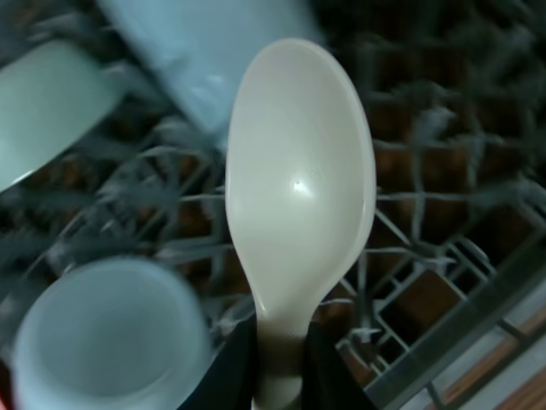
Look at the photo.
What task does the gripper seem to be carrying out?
It seems to be moving a spoon into or out of a dish rack.
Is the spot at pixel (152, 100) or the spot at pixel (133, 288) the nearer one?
spot at pixel (133, 288)
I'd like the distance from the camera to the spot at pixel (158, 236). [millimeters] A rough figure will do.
301
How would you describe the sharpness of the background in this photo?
Blurry
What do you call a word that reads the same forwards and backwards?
A palindrome
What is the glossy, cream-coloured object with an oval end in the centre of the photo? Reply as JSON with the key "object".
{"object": "spoon"}
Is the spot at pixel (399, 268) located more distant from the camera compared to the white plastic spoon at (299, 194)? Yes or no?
yes
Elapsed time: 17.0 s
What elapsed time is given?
17.0 s
